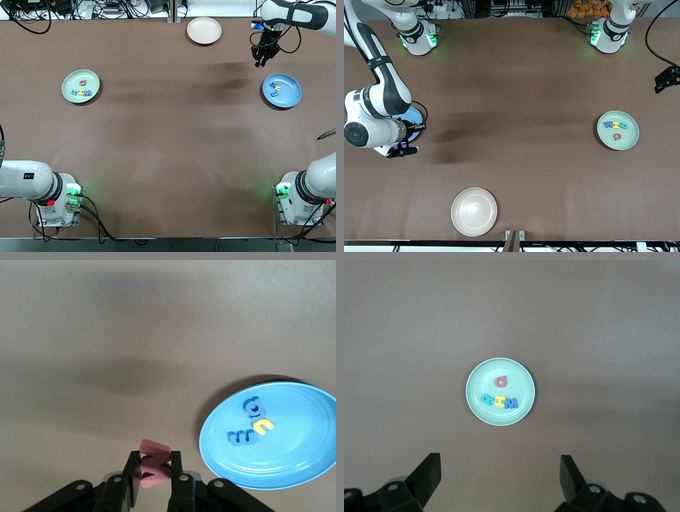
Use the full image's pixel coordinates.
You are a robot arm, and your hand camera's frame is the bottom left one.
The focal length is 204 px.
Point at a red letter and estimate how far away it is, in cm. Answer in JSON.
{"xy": [153, 466], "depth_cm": 14.3}
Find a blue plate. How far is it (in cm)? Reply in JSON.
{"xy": [294, 465], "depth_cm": 31.7}
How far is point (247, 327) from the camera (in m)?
0.239
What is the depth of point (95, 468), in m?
0.394
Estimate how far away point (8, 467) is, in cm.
42.8
